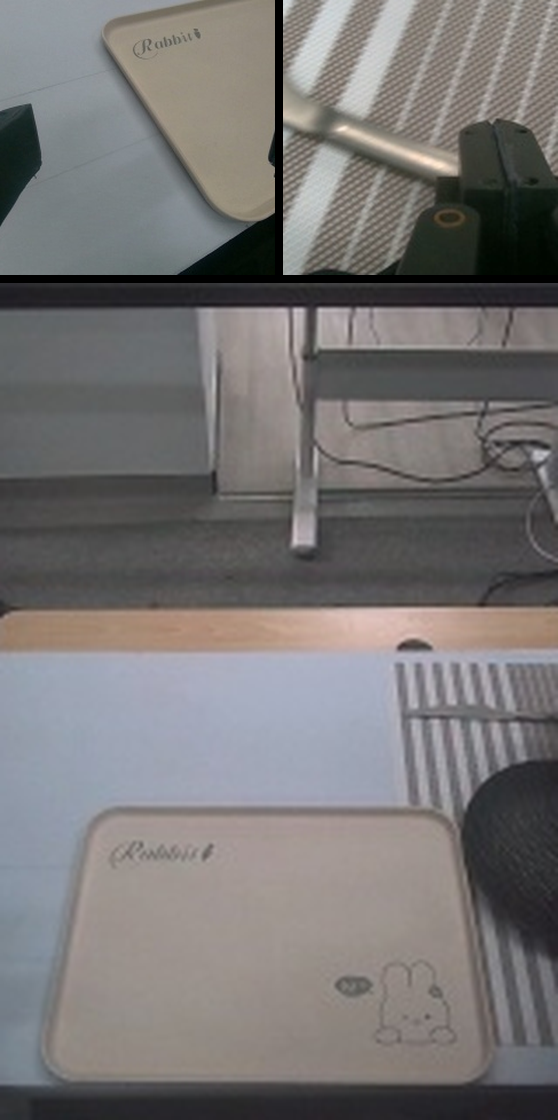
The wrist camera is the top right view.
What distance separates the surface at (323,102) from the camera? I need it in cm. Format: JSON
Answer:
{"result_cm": 14.2}
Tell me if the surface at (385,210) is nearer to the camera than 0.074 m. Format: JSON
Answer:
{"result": false}
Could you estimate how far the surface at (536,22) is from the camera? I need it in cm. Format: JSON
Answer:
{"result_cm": 14.5}
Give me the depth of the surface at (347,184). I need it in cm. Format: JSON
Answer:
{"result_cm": 13.2}
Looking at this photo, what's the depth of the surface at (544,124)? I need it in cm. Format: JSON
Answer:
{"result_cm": 13.3}
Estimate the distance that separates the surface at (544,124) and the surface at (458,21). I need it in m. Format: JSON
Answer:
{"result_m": 0.051}
